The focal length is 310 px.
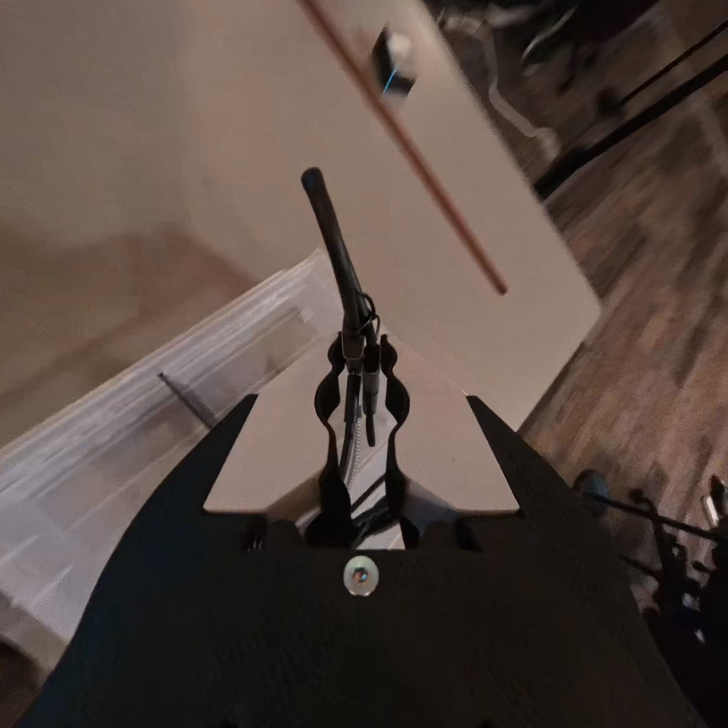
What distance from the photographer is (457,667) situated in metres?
0.041

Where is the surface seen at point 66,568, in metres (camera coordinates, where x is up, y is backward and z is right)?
(-0.156, -0.232, -0.226)

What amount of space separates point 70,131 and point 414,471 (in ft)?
1.297

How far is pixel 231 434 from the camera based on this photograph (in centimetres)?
8.2

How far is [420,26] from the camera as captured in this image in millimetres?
426

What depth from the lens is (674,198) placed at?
208.3 cm

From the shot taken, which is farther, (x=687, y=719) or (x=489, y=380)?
(x=489, y=380)

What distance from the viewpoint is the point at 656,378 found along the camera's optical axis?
71.39 inches

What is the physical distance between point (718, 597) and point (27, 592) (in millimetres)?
1908

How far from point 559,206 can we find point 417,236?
5.565ft

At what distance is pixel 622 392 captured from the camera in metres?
1.675

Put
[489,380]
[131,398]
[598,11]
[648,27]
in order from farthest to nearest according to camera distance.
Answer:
[648,27] > [598,11] > [489,380] > [131,398]

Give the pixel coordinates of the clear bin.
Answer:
(118, 433)

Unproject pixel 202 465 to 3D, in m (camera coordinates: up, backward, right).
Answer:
(-0.025, -0.074, -0.039)

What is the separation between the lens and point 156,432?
0.869ft

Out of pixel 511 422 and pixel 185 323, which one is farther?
pixel 511 422

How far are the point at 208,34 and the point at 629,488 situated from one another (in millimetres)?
2289

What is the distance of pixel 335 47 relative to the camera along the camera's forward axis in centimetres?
37.0
